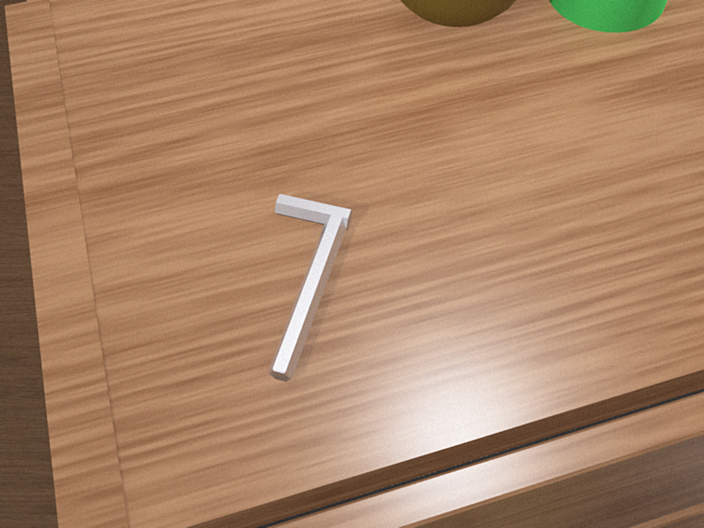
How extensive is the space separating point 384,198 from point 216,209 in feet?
0.18

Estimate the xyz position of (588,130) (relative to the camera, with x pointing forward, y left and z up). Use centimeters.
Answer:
(27.5, -8.1, 4.6)

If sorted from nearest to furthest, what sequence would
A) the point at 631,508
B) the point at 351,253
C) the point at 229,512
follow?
the point at 229,512 → the point at 351,253 → the point at 631,508

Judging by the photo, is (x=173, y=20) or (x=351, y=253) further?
(x=173, y=20)

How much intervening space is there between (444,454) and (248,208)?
99mm

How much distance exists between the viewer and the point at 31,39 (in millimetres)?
303

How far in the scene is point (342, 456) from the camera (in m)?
0.21

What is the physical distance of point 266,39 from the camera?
0.30 metres

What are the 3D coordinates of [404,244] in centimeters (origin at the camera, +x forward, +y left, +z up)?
(24.9, -1.6, 0.6)

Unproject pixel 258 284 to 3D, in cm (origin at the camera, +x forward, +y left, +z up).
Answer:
(24.2, 2.8, -0.6)

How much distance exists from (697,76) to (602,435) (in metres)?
0.14

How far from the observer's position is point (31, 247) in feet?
0.82

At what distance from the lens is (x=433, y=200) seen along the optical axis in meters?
0.26

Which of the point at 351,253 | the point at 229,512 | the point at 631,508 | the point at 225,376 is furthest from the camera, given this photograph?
the point at 631,508

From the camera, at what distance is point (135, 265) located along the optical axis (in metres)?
0.25

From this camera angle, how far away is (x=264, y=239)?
0.823ft

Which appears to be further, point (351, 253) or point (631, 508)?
point (631, 508)

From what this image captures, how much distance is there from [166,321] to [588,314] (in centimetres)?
12.3

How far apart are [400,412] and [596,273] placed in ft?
0.25

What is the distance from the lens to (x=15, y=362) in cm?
148.9

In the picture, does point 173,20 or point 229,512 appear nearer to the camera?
point 229,512

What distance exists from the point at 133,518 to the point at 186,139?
0.420 feet

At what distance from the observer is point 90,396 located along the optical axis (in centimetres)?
22.1
